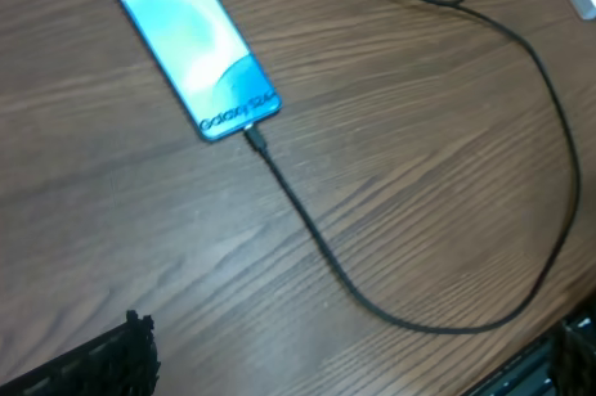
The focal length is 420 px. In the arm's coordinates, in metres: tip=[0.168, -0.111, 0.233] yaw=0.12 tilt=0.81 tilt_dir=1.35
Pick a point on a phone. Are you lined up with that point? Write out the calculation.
Phone: pixel (206, 59)
Going straight down, the gripper lands at: (248, 327)
Error right in the image ≈ -0.053 m
Error up in the image ≈ 0.218 m
Image right, in the arm's axes = (cos(yaw), sin(yaw)) = (cos(0.12), sin(0.12)) = (0.993, 0.120)
Image up, in the arm's axes = (-sin(yaw), cos(yaw)) = (-0.120, 0.993)
Move = error right × image right + error up × image up = -0.053 × (0.993, 0.120) + 0.218 × (-0.120, 0.993) = (-0.079, 0.210) m
Goal = tip + move = (0.168, -0.111) + (-0.079, 0.210) = (0.089, 0.099) m
Distance to move = √((-0.079)² + 0.210²) = 0.224 m
Lined up (within 0.02 m)? 0.224 ≥ 0.02, so no
